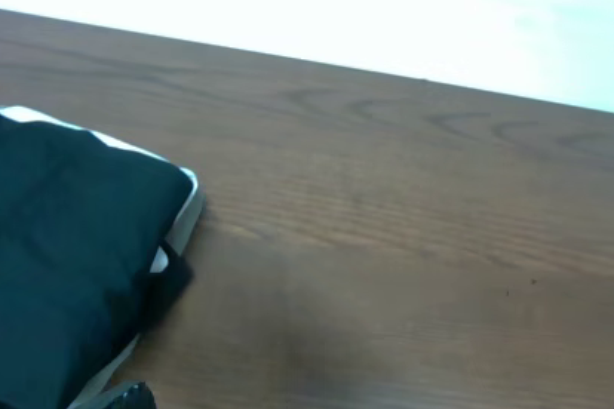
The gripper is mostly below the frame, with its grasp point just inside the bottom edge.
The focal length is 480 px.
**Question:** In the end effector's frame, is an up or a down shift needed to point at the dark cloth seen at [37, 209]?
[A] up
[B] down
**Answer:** [B]

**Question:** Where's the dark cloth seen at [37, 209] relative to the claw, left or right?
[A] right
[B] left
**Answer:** [B]

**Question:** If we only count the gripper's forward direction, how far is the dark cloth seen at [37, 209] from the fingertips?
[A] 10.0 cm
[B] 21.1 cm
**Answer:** [B]

